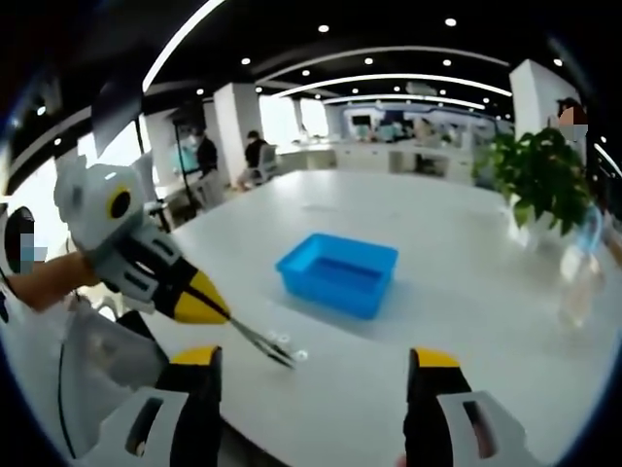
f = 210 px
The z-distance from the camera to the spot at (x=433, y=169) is 3.8 m.
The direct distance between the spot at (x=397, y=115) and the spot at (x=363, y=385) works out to 5.6 m.
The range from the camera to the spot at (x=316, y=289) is 0.3 m.
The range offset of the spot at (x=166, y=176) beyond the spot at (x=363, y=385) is 2.9 m.
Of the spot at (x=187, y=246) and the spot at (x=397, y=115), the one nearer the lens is the spot at (x=187, y=246).
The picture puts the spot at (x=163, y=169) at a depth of 3.0 m.
